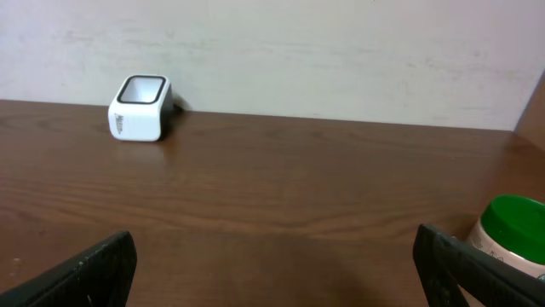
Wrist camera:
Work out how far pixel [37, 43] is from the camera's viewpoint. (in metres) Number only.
0.547
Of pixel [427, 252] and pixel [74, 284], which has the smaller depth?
pixel [74, 284]
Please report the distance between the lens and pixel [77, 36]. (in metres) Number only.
0.538
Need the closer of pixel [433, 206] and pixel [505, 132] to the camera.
pixel [433, 206]
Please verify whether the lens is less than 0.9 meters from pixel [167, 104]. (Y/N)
Y
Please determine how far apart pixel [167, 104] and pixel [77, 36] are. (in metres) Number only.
0.234
